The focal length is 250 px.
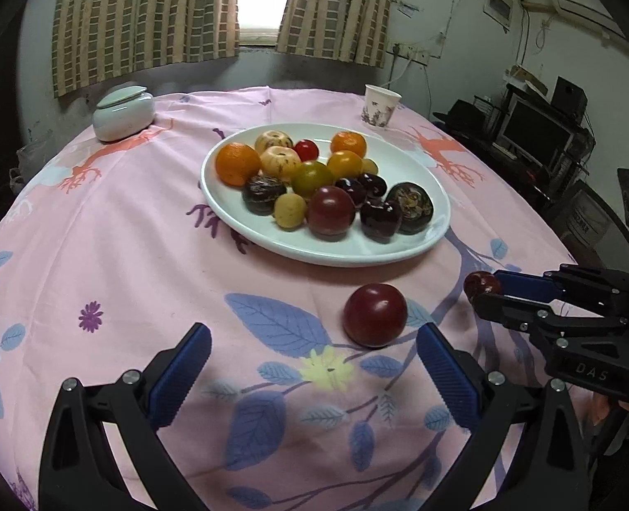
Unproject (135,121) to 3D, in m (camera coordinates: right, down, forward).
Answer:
(-0.328, -0.244, 0.331)

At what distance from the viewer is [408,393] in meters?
0.132

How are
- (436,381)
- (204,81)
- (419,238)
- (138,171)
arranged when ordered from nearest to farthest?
(436,381)
(419,238)
(138,171)
(204,81)

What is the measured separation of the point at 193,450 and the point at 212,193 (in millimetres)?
186

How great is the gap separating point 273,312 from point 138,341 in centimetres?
9.5

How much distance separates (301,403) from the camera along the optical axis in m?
0.121

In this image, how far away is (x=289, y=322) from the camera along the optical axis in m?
0.159

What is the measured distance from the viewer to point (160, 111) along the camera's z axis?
42.4 cm

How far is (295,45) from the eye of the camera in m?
0.742

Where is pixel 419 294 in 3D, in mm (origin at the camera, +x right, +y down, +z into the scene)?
(83, 31, 189)

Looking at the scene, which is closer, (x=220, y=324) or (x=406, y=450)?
(x=406, y=450)

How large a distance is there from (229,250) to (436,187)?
0.227 m

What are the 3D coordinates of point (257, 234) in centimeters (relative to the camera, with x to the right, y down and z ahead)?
(-3.7, -1.3, 16.1)

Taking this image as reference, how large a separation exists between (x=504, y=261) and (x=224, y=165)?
31.4cm

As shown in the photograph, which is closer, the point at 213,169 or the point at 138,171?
the point at 213,169

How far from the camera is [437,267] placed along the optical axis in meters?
0.212

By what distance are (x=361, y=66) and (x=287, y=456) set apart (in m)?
1.308

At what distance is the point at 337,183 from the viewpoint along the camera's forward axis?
0.765 feet

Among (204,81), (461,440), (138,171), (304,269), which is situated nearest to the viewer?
(461,440)

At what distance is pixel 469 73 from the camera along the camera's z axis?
3.154 feet

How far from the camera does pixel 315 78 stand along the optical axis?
94.5cm

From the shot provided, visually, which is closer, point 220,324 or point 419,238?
point 220,324

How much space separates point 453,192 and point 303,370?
0.306 metres
